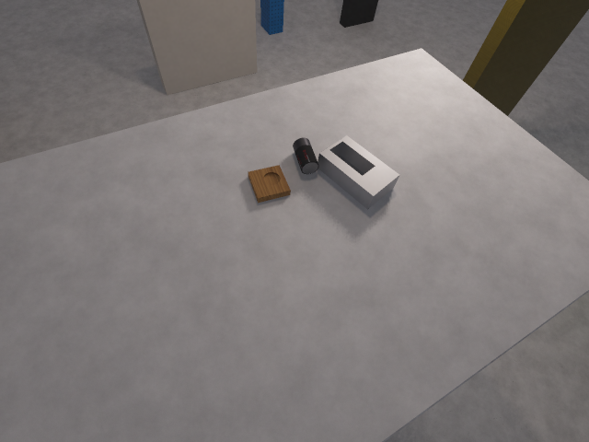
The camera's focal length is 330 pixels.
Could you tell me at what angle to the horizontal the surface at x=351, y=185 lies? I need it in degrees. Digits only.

89

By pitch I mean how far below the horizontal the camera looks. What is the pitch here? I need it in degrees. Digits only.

57

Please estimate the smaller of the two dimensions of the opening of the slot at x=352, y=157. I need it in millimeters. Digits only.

35

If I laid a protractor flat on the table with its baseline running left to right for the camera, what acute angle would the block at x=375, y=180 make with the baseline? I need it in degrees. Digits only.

47

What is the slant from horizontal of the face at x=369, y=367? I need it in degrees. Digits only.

0

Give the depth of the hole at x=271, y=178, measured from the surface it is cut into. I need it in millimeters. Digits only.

4

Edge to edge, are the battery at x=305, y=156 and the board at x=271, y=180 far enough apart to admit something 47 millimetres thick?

no

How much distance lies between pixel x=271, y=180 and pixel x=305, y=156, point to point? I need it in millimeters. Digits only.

74

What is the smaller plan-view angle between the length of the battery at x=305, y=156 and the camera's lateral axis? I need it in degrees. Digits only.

76

